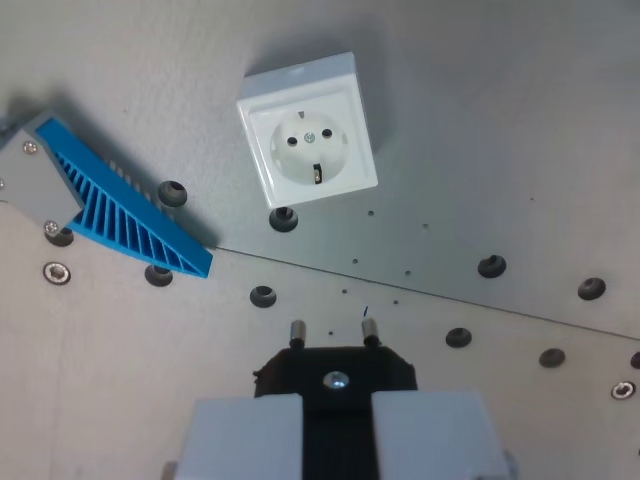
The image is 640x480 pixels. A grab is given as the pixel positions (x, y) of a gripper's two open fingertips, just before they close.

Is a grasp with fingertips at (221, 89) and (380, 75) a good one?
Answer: Yes

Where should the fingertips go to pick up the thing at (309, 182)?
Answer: [[237, 144], [385, 109]]

